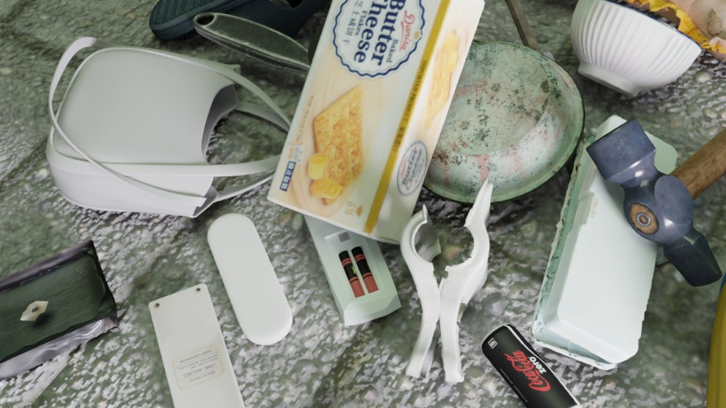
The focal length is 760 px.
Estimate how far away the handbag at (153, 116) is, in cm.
71.3
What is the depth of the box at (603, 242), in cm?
56.8
